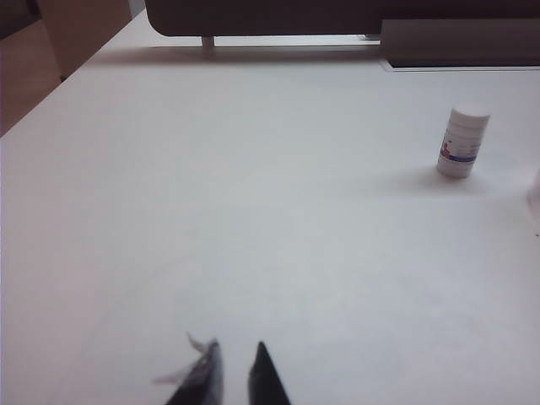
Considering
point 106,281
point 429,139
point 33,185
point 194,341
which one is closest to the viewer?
point 194,341

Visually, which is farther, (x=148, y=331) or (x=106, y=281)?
(x=106, y=281)

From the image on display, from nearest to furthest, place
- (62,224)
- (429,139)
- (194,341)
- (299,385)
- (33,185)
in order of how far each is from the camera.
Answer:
(299,385) < (194,341) < (62,224) < (33,185) < (429,139)

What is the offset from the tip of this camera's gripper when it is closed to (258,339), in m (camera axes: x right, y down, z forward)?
(-0.002, 0.043, 0.133)

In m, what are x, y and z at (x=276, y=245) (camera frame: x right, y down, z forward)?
(-0.001, 0.033, 0.294)

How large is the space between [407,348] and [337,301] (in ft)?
0.161

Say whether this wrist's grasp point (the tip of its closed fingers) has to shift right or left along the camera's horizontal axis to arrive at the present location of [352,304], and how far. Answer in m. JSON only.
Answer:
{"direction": "right", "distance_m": 0.058}

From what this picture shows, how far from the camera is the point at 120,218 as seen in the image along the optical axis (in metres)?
0.323

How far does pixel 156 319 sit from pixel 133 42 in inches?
26.40

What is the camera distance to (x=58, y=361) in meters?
0.216

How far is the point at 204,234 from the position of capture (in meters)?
0.305

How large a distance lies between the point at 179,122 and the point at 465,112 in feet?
1.031

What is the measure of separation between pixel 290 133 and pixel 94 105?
26.9 centimetres

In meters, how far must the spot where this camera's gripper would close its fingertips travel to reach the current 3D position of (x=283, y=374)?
0.129

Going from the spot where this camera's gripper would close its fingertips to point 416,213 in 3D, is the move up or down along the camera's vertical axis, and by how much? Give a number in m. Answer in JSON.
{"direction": "up", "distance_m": 0.029}

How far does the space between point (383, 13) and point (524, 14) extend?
0.248 m

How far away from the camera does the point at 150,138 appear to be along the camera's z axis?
436 mm

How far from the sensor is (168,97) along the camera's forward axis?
533mm

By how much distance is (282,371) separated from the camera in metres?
0.212

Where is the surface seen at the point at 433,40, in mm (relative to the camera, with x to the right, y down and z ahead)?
(274, -285, 676)

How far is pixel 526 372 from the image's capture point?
211 mm

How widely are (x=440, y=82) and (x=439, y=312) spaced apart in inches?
17.36

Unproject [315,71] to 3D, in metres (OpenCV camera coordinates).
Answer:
(0.063, -0.214, 0.621)

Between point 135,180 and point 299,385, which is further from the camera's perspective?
point 135,180

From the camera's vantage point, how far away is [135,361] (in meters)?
0.216

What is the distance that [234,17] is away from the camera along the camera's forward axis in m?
0.672

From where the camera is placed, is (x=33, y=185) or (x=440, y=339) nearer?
(x=440, y=339)
